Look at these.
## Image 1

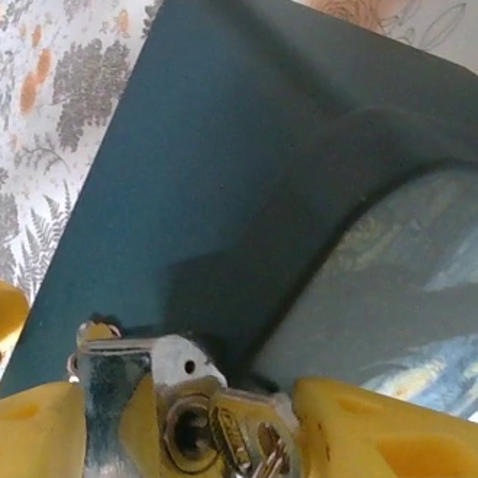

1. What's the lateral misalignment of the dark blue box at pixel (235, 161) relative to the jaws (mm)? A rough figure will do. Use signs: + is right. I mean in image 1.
9
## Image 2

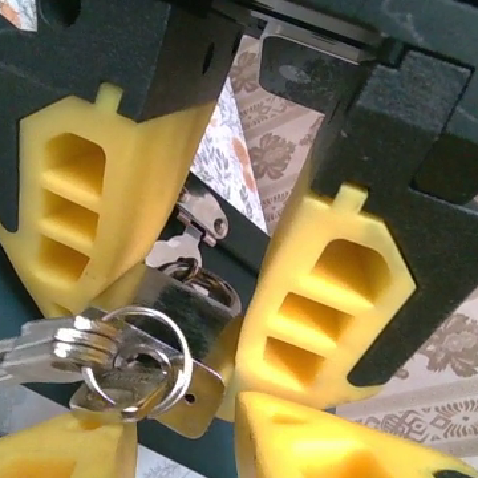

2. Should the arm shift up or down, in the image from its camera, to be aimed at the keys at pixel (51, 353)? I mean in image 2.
up
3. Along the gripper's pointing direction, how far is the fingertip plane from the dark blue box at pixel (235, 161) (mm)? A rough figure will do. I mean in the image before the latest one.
26
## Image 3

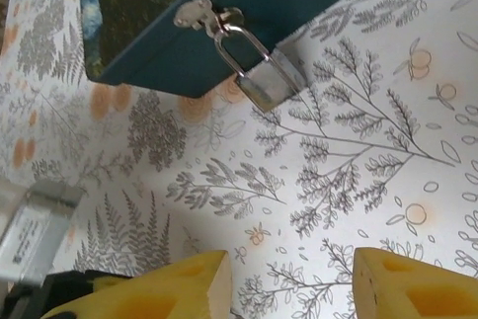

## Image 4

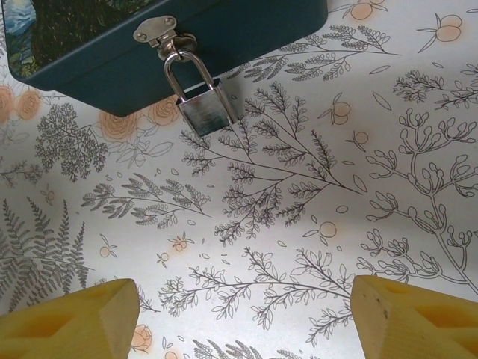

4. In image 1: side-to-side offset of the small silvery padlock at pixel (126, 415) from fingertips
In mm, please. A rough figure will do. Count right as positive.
-10
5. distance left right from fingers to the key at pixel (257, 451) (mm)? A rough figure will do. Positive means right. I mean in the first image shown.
11
